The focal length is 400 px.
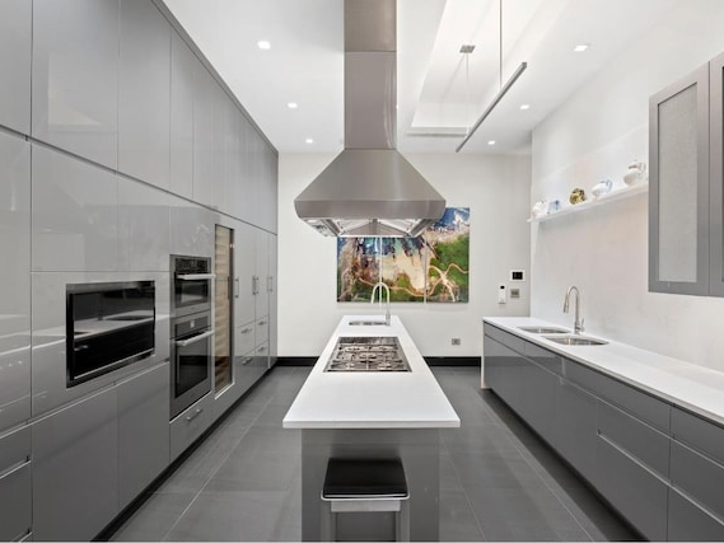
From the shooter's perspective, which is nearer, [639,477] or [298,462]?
[639,477]

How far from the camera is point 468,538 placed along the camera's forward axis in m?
2.12

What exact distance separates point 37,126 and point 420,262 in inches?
189

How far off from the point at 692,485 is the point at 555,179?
3.31 metres

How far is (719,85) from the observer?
160cm

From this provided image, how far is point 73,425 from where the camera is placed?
1.81m

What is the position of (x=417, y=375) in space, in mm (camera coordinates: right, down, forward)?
(309, 572, 2182)

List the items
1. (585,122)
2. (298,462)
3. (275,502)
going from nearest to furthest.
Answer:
(275,502)
(298,462)
(585,122)

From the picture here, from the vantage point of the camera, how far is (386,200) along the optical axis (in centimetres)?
206

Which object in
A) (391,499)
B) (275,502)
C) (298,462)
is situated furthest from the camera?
(298,462)

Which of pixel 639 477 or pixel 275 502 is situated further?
pixel 275 502

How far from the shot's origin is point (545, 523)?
2.25m

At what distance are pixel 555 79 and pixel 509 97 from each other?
0.47 meters

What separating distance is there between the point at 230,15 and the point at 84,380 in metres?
2.39

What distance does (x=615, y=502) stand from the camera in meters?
2.14

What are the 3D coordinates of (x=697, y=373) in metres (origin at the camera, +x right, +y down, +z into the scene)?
(1.83, 0.55, 2.13)

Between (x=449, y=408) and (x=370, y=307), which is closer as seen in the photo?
(x=449, y=408)

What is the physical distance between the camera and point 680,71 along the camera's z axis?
8.06ft

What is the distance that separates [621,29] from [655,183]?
4.92ft

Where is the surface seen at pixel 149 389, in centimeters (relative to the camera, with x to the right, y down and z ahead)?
(-129, 72, 246)

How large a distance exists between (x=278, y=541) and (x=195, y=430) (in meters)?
1.33

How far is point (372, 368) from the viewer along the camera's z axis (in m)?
2.36

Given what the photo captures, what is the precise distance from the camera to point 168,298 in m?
2.70
